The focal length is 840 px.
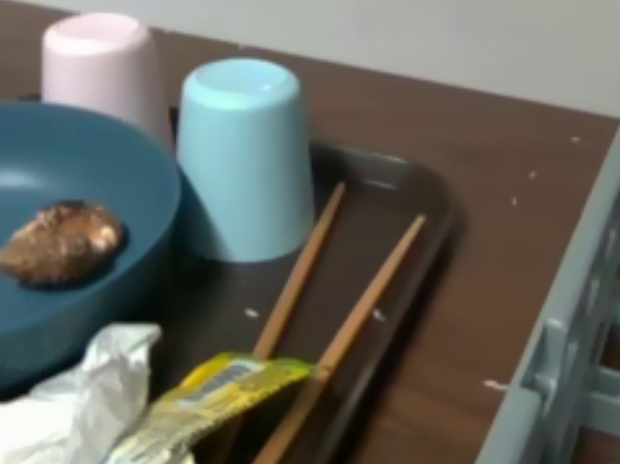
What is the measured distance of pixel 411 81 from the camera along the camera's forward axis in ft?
2.082

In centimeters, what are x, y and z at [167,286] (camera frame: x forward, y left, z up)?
(40.8, 6.5, -2.5)

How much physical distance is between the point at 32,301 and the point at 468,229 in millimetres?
223

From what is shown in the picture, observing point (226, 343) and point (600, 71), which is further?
point (600, 71)

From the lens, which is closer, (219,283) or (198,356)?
(198,356)

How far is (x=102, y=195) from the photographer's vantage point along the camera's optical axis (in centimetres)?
43.9

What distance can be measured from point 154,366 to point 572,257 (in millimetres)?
185

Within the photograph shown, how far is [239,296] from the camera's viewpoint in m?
0.403

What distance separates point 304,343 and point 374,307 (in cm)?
3.9

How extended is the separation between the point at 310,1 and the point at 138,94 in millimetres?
232

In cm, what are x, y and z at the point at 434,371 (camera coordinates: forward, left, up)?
(36.5, -5.5, -6.0)

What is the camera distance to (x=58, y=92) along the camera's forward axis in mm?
456

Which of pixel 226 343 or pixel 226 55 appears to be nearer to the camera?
pixel 226 343

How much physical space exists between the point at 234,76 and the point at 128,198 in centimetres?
8.0

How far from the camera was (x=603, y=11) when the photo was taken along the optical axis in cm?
55.8

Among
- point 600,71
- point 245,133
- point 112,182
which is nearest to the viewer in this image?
point 245,133

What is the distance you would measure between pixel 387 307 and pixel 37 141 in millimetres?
206

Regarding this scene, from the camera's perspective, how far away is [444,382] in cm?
35.9

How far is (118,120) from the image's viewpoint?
0.437 metres

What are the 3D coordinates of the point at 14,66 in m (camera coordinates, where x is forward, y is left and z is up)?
(0.643, 0.216, 0.124)

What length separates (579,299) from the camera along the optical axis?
253mm

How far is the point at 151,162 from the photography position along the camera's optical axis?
16.40 inches

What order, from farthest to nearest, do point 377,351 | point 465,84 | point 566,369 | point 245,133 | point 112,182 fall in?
point 465,84
point 112,182
point 245,133
point 377,351
point 566,369
